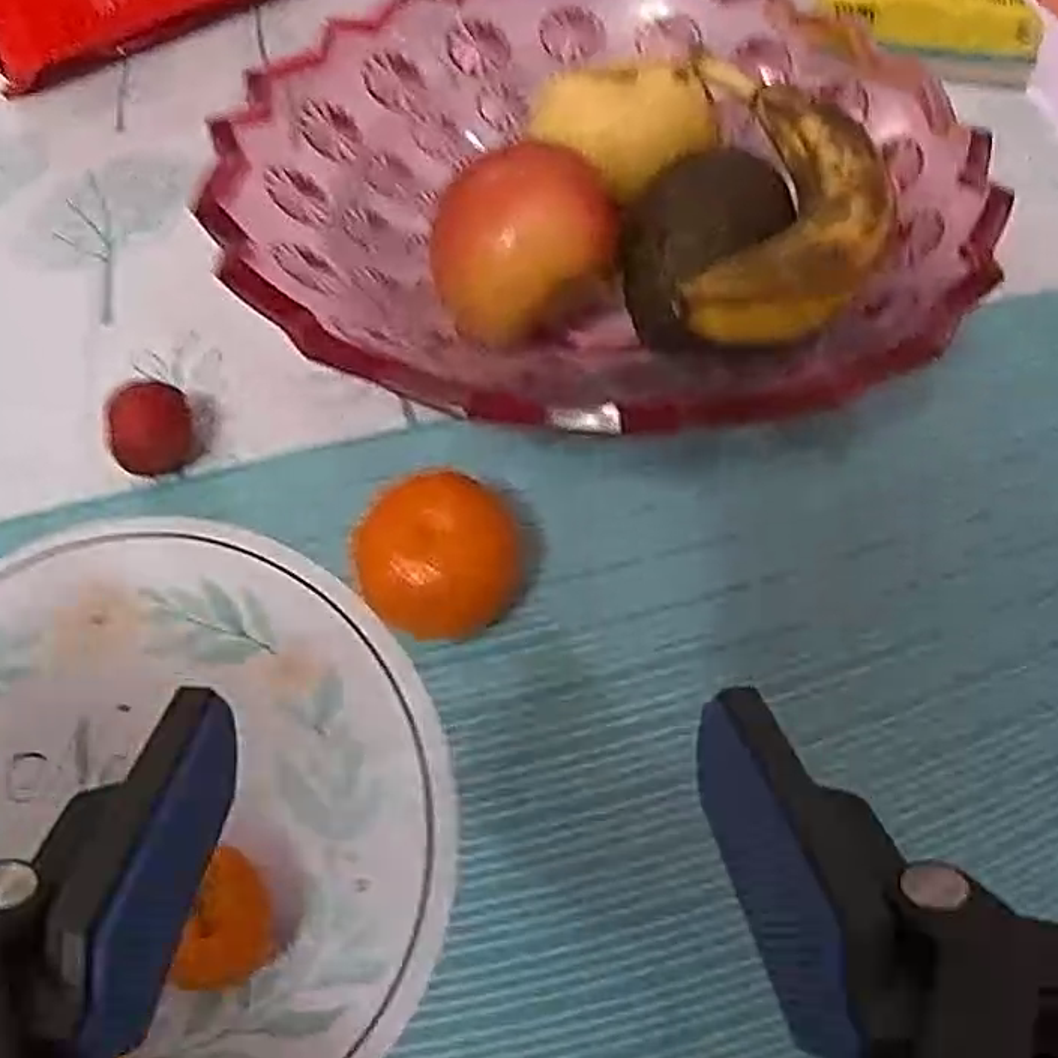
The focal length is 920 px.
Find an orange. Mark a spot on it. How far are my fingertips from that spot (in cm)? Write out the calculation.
Where the fingertips would meet: pixel (473, 715), depth ≈ 12.9 cm
Orange: pixel (441, 538), depth ≈ 24.0 cm
Forward = object depth − fingertip depth = 24.0 − 12.9 = 11.1 cm
Right of the fingertips ≈ -0.7 cm
Down from the fingertips ≈ -1.7 cm
Straight-line distance = √(forward² + right² + down²) = √(11.1² + (-0.7)² + (-1.7)²) = 11.3 cm
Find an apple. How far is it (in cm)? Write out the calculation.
Position in the image: (524, 231)
Edges: (435, 288), (605, 187)
Apparent size = √((605 − 435)² + (288 − 187)²) = 198 px
Actual size ≈ 6.3 cm
Depth = focal length × actual size ÷ apparent size = 920 × 6.3 ÷ 198 = 29.3 cm
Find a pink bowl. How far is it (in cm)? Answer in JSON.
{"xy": [341, 144], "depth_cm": 34.3}
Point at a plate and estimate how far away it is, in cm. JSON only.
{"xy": [41, 673], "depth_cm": 26.1}
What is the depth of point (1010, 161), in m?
0.376
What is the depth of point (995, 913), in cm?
6.8
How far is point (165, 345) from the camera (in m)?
0.342
